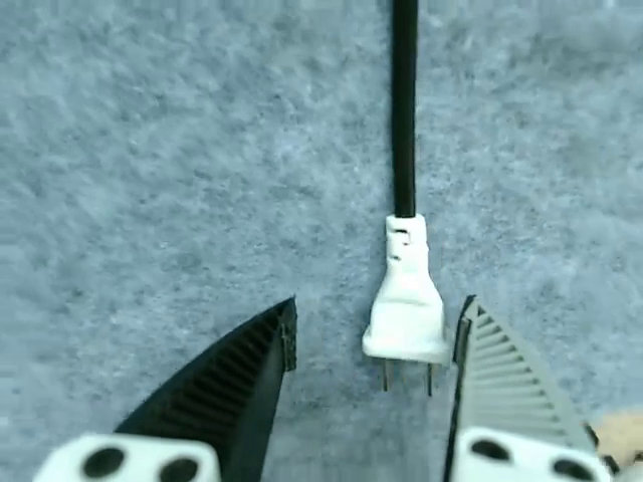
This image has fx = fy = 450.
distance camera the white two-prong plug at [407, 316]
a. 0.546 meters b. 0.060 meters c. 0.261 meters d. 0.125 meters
d.
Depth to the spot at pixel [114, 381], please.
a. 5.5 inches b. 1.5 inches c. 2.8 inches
a.
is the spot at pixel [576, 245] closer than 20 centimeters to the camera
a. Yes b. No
a.
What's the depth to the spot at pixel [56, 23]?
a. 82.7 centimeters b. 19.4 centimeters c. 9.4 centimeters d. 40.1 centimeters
c.
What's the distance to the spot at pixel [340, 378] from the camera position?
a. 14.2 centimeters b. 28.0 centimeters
a.
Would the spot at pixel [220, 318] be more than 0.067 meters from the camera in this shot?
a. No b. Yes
b.
